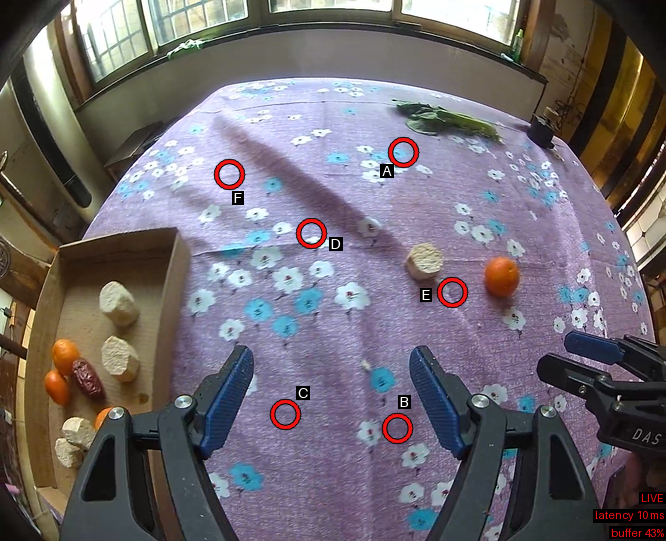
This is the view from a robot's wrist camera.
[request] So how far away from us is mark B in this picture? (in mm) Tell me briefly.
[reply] 151 mm or so.
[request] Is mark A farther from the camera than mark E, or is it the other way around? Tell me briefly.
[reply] Mark A sits farther back.
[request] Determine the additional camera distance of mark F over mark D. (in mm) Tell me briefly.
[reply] 49 mm.
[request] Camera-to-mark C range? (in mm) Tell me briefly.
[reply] About 156 mm from the camera.
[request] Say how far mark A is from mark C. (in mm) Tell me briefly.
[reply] It comes to 318 mm.
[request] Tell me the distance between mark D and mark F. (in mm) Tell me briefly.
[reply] ~147 mm
